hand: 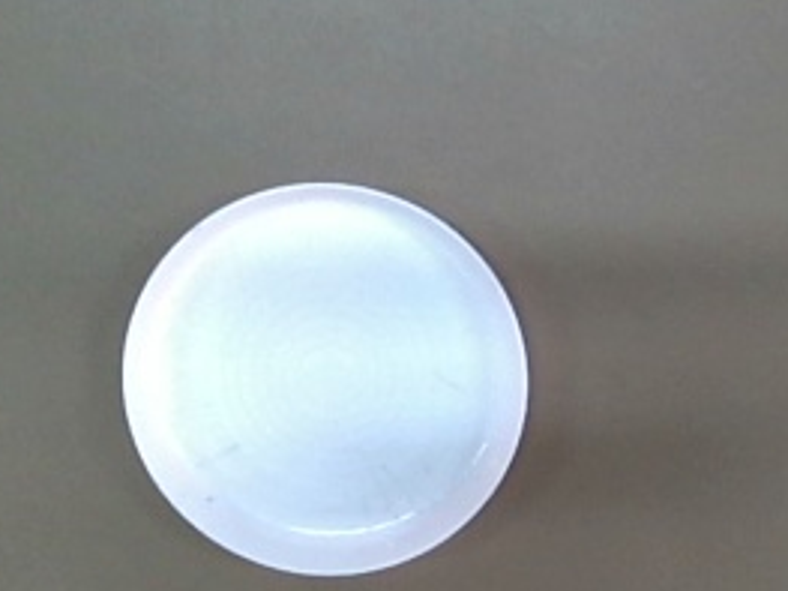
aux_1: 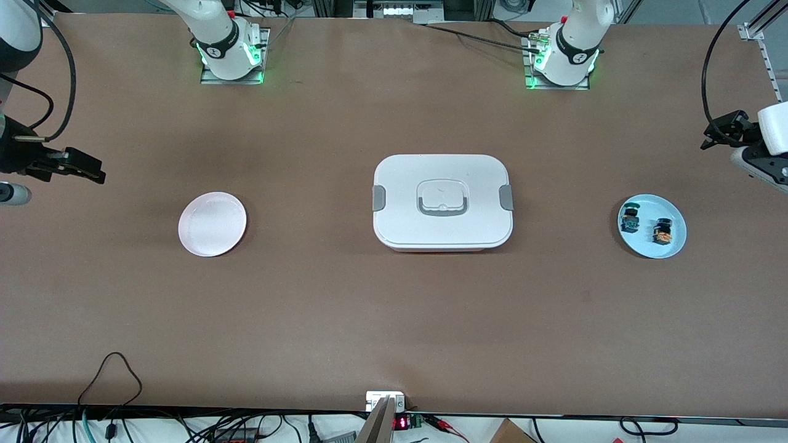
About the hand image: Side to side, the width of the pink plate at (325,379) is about 0.185 meters.
